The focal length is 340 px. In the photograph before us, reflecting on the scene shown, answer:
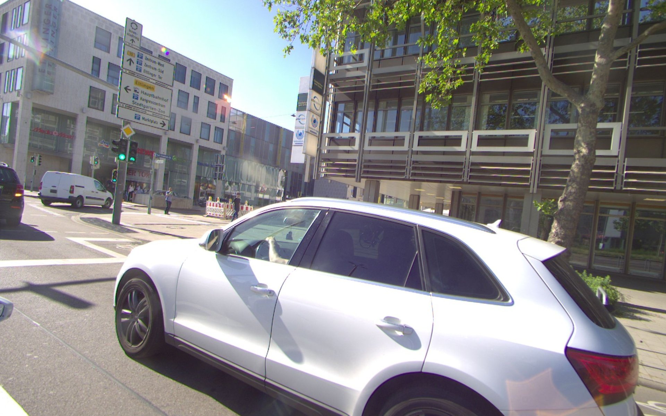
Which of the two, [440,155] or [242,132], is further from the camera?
[242,132]

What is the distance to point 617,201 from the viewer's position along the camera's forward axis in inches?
591

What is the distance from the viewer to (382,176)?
16.0 metres

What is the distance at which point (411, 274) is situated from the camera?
3.17 m

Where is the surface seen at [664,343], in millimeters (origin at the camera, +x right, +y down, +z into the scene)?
(5600, 2055, 5802)

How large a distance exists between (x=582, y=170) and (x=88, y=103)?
5050 centimetres

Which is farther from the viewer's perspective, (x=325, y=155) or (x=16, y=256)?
(x=325, y=155)

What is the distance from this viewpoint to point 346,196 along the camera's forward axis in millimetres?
78867

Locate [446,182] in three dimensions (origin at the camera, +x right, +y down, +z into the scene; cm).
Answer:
(510, -154, 1563)

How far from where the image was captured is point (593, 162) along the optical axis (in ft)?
28.9

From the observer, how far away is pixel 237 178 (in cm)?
6488

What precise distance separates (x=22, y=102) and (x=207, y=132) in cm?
2258

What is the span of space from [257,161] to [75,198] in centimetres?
5121

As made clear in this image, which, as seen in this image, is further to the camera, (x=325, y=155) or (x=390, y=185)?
(x=390, y=185)

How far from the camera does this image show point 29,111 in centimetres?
3716

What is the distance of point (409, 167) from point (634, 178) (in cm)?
784

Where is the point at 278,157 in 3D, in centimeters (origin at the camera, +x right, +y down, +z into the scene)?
(-1204, -1216, 7283)

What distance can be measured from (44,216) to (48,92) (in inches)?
1292

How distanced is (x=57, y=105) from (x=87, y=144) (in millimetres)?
6355

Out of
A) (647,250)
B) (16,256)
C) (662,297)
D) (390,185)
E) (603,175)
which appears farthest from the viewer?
(647,250)

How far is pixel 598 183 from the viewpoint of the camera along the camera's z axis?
12816 millimetres

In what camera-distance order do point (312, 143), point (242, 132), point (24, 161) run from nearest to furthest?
1. point (312, 143)
2. point (24, 161)
3. point (242, 132)

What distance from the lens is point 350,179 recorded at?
61.3 ft
